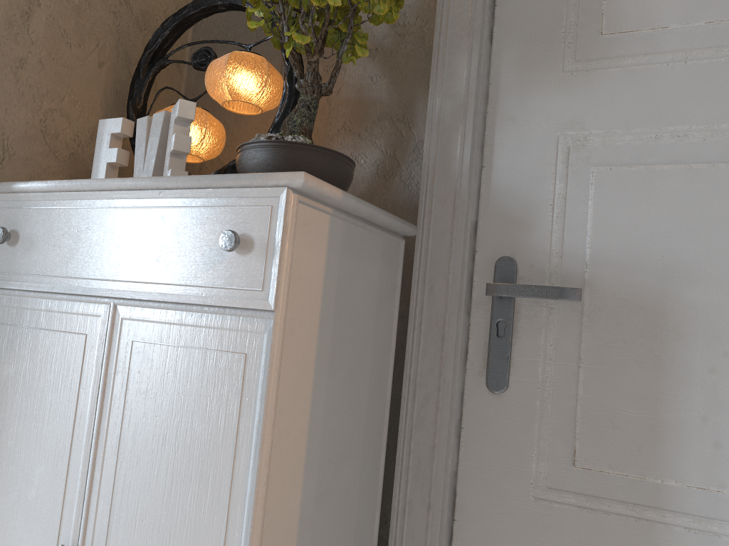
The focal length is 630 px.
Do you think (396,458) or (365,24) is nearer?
(396,458)

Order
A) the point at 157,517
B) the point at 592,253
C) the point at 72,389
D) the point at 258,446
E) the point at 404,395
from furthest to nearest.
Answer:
the point at 404,395, the point at 592,253, the point at 72,389, the point at 157,517, the point at 258,446

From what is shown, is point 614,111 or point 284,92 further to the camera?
point 284,92

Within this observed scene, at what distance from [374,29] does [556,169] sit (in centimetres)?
50

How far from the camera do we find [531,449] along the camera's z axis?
1.01m

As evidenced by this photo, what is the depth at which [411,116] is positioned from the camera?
1.21 meters

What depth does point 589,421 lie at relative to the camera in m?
0.98

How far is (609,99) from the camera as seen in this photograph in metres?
1.03

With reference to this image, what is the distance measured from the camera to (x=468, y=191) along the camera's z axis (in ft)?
3.58

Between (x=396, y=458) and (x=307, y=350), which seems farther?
(x=396, y=458)

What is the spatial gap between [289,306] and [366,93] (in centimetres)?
62

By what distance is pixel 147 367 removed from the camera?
0.87m

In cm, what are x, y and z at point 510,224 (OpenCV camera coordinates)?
(20, -8, 108)

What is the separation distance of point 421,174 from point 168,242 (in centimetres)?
50

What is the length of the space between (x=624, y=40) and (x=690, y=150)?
0.22 meters

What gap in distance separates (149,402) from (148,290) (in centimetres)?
15

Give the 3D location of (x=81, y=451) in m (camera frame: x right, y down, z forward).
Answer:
(-0.44, 0.25, 0.90)

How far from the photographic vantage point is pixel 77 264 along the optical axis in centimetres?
95

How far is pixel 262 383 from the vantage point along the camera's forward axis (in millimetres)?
780

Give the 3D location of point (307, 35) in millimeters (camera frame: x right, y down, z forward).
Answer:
(-134, -380, 1006)

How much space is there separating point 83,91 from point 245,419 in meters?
0.83

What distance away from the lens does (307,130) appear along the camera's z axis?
1023mm

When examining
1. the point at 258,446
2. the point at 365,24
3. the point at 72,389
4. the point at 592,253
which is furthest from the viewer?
the point at 365,24
